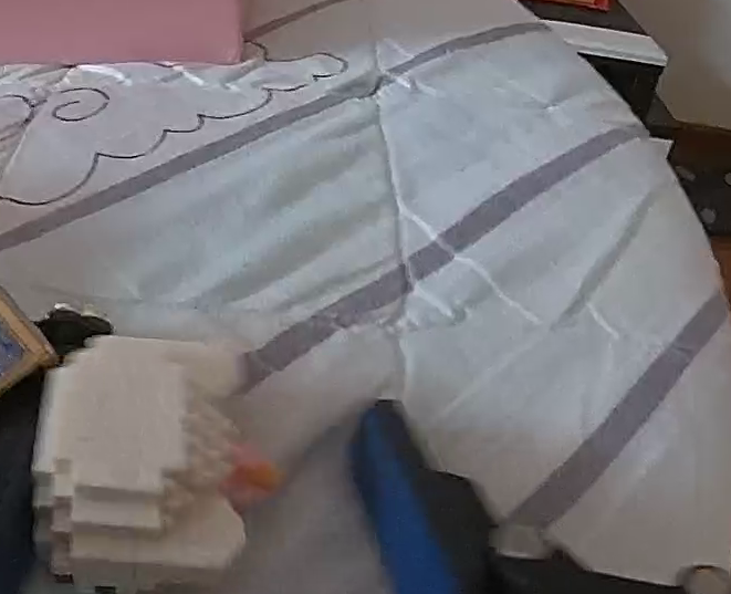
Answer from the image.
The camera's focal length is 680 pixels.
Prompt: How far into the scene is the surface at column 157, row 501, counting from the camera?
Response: 9.0 centimetres.

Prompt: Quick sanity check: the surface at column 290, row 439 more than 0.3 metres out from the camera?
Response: No.

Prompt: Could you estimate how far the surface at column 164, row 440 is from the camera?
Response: 9.6 centimetres.

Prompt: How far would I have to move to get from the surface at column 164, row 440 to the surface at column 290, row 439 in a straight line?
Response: 3.1 centimetres.

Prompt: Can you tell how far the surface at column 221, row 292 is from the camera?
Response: 14.5 centimetres.

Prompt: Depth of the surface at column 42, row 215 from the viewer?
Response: 15.7 centimetres.

